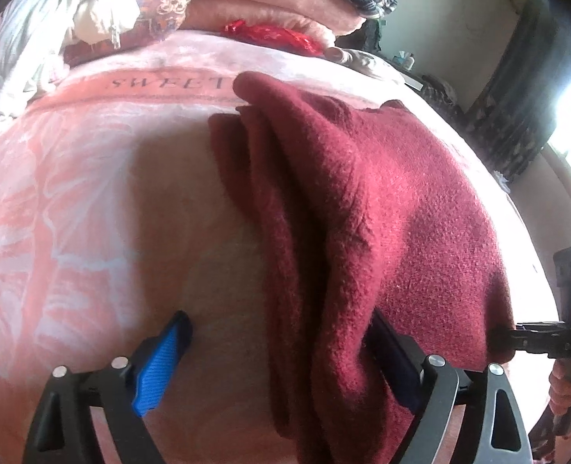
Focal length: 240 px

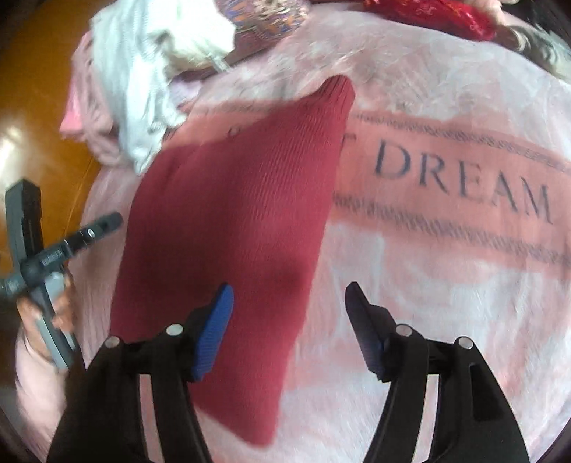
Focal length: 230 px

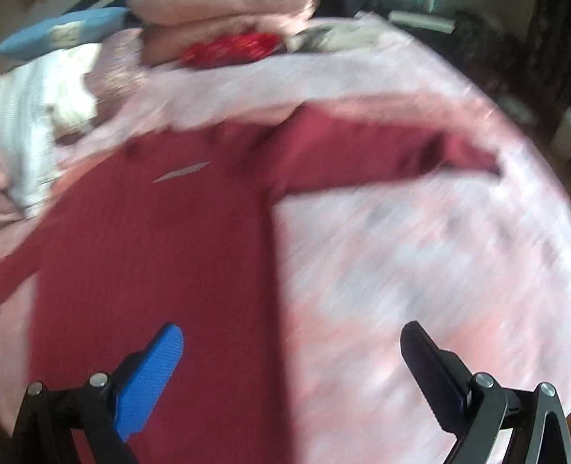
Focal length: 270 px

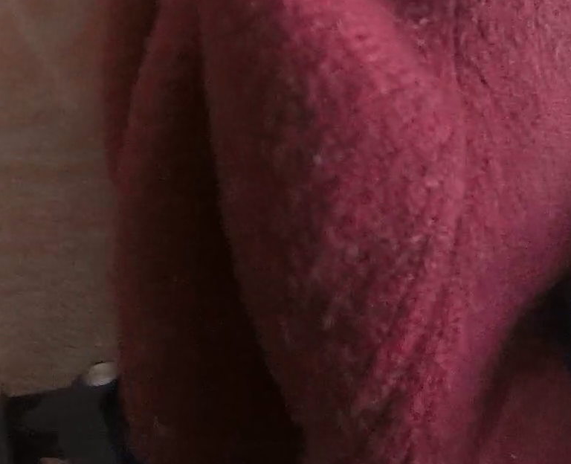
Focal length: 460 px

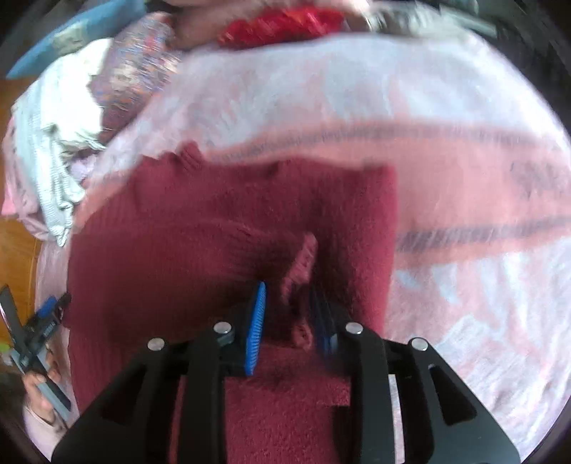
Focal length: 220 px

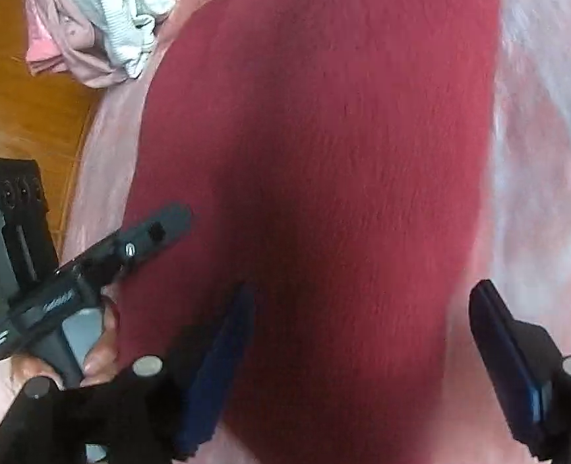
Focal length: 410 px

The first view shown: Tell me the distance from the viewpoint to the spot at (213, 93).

0.251 m

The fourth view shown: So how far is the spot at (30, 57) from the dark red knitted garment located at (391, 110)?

0.104 m

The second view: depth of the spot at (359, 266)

0.179 m

